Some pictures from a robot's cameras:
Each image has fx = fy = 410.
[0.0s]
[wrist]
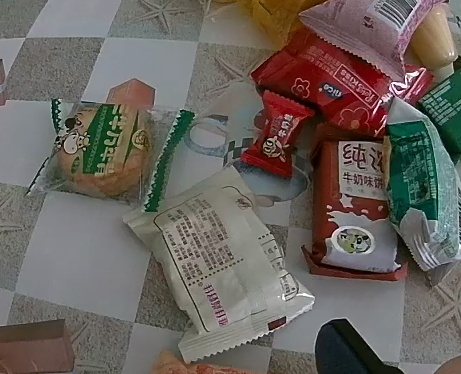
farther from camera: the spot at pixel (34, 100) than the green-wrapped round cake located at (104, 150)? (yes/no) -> yes
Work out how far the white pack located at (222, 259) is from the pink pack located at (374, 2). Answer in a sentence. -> Measured point to point, the white pack located at (222, 259) and the pink pack located at (374, 2) are 0.15 m apart.
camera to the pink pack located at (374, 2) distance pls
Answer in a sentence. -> From the viewpoint of this photo, the pink pack located at (374, 2) is 0.19 m away.
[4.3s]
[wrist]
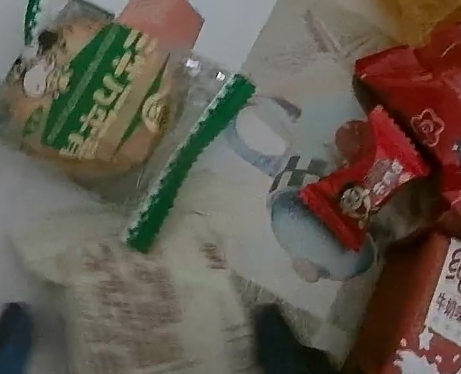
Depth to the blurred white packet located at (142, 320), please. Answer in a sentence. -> The depth at the blurred white packet located at (142, 320) is 0.11 m.
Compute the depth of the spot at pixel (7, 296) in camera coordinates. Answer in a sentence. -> Measured from the camera, the spot at pixel (7, 296) is 0.11 m away.
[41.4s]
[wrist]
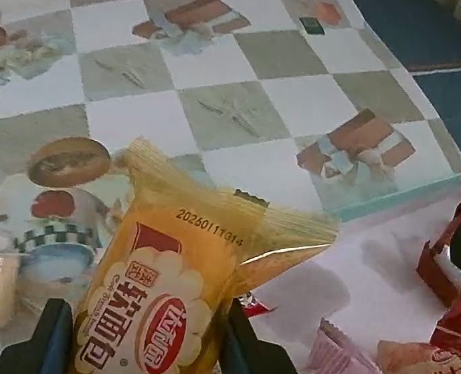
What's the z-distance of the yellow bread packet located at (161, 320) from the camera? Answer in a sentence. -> The depth of the yellow bread packet located at (161, 320) is 0.10 m.
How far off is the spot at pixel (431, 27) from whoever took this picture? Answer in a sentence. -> The range from the camera to the spot at pixel (431, 27) is 0.42 m.
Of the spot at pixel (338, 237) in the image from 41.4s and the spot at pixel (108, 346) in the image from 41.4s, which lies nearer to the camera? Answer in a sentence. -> When the spot at pixel (338, 237) in the image from 41.4s and the spot at pixel (108, 346) in the image from 41.4s are compared by distance to the camera, the closer is the spot at pixel (108, 346) in the image from 41.4s.
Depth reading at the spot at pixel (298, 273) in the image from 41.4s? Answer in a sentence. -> Along the camera's viewing axis, the spot at pixel (298, 273) in the image from 41.4s is 0.22 m out.
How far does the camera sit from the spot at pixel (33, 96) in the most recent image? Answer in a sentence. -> The range from the camera to the spot at pixel (33, 96) in the most recent image is 0.27 m.
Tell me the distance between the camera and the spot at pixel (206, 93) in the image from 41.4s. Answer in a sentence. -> Measured from the camera, the spot at pixel (206, 93) in the image from 41.4s is 0.29 m away.
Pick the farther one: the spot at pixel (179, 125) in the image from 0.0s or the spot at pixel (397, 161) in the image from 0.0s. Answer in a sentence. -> Measured from the camera, the farther of the spot at pixel (179, 125) in the image from 0.0s and the spot at pixel (397, 161) in the image from 0.0s is the spot at pixel (179, 125) in the image from 0.0s.
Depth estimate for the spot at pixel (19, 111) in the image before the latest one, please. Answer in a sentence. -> From the lens, the spot at pixel (19, 111) in the image before the latest one is about 0.11 m away.
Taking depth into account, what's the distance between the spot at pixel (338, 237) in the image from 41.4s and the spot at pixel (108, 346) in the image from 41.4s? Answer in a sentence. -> The estimated distance from the spot at pixel (108, 346) in the image from 41.4s to the spot at pixel (338, 237) in the image from 41.4s is 0.17 m.
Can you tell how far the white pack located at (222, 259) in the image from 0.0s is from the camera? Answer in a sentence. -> Along the camera's viewing axis, the white pack located at (222, 259) in the image from 0.0s is 0.18 m out.
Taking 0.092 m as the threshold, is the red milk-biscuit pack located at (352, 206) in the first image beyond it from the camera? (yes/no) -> yes
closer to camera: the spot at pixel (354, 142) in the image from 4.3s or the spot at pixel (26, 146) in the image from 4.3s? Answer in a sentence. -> Looking at the spot at pixel (354, 142) in the image from 4.3s and the spot at pixel (26, 146) in the image from 4.3s, the camera sits closer to the spot at pixel (26, 146) in the image from 4.3s.
